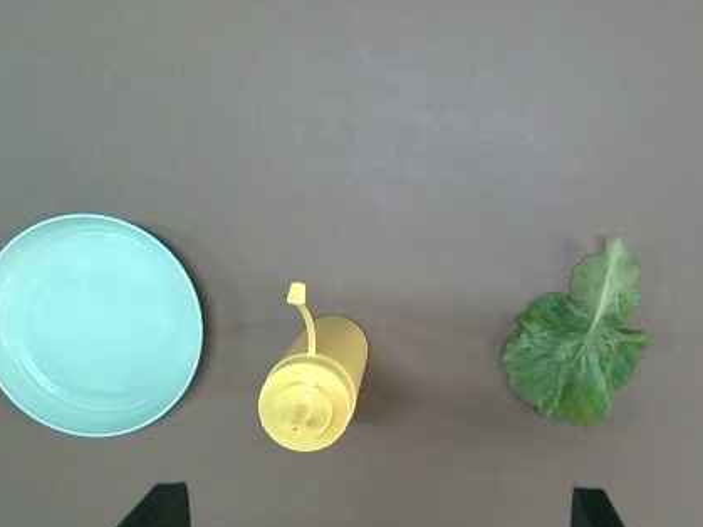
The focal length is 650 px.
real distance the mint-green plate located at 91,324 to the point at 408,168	31.8 cm
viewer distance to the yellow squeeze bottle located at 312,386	42.3 cm
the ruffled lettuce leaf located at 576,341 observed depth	55.1 cm
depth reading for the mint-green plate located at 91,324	61.4 cm
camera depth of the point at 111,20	59.2 cm
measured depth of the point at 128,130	59.9 cm
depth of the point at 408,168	57.1 cm
